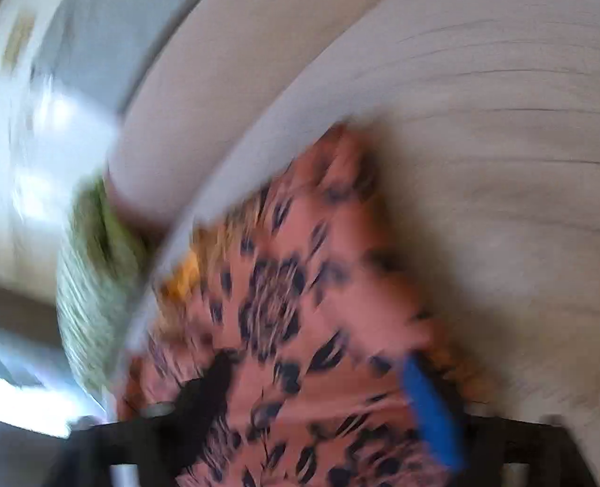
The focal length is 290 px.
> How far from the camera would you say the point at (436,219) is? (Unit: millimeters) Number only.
119
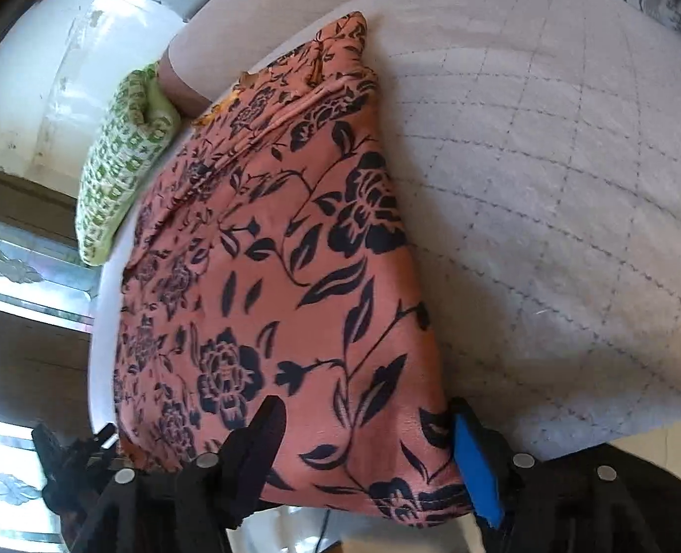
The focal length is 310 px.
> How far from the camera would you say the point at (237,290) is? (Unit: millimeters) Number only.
204
